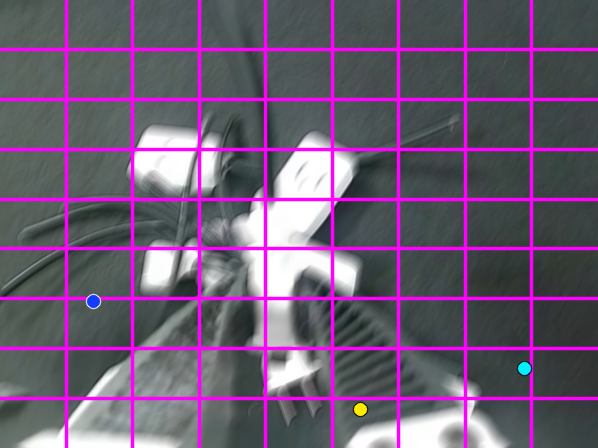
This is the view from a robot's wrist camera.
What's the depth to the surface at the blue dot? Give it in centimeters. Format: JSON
{"result_cm": 27.1}
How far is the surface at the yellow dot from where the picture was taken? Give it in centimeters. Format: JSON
{"result_cm": 8.7}
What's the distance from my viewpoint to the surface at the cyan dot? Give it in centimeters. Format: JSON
{"result_cm": 20.1}
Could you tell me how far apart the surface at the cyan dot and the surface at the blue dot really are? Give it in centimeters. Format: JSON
{"result_cm": 21.9}
